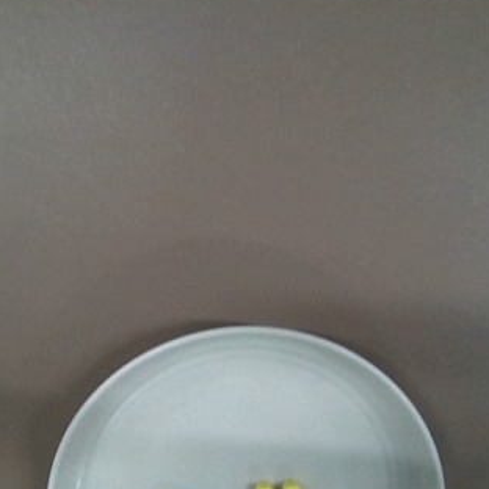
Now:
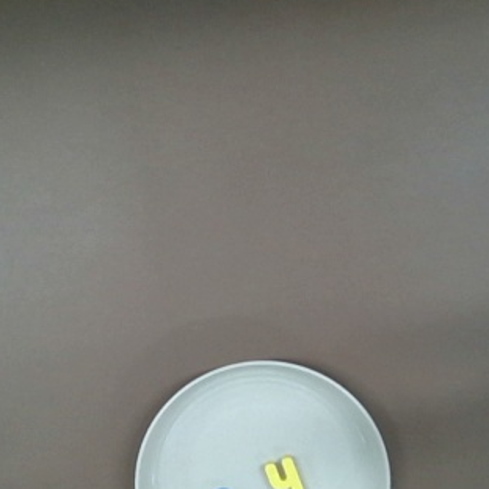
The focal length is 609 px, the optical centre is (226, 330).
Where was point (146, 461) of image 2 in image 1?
[79, 435]
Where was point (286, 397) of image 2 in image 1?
[320, 396]
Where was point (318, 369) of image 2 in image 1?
[381, 368]
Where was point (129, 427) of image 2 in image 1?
[67, 371]
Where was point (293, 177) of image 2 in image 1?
[448, 57]
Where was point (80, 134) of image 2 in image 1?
out of view
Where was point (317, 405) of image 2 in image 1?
[362, 421]
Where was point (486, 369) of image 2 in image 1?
out of view
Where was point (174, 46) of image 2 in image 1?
out of view
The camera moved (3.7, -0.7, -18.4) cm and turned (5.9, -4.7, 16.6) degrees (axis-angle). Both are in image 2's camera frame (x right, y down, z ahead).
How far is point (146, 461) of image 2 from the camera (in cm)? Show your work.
Match in image 1: (79, 435)
Lens distortion: small
With the camera's turn undone = (79, 435) rotated by (-5.9, 4.7, -16.6) degrees = (173, 529)
Disparity in y = 529 - 461 = 68 px
Pixels from centre = 529 - 330 = 199 px
Depth = (focal length × move down - pixels from centre × move ahead) / disparity = (609 × (-0.7) - 199 × (-18.4)) / 68 = (-426.3 - (-3661.6)) / 68 = 3235.3 / 68 = 47.6 cm
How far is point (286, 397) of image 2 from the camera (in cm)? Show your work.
Match in image 1: (320, 396)
Lens distortion: small
With the camera's turn undone = (320, 396) rotated by (-5.9, 4.7, -16.6) degrees = (398, 423)
Disparity in x = 398 - 286 = 112 px
Pixels from centre = 398 - 226 = 172 px
Depth = (focal length × move right - pixels from centre × move ahead) / disparity = (609 × 3.7 - 172 × (-18.4)) / 112 = (2253.3 - (-3164.8)) / 112 = 5418.1 / 112 = 48.4 cm
